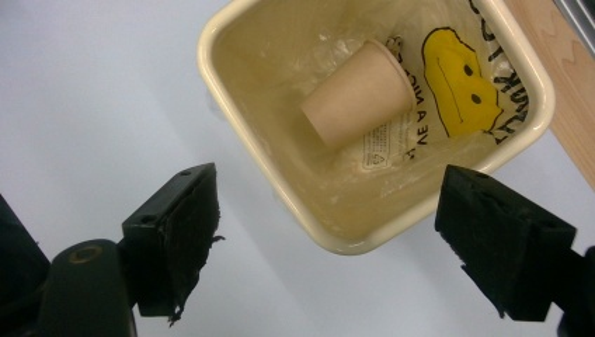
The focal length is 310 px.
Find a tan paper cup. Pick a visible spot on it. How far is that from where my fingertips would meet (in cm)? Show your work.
Where the fingertips would meet: at (321, 186), depth ≈ 11.2 cm
Tan paper cup: at (364, 94), depth ≈ 24.0 cm
Forward = object depth − fingertip depth = 24.0 − 11.2 = 12.8 cm
Right of the fingertips ≈ 4.4 cm
Down from the fingertips ≈ -6.4 cm
Total distance = √(forward² + right² + down²) = √(12.8² + 4.4² + (-6.4)²) = 15.0 cm
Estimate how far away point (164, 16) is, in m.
0.307
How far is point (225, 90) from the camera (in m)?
0.167
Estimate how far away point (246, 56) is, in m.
0.219
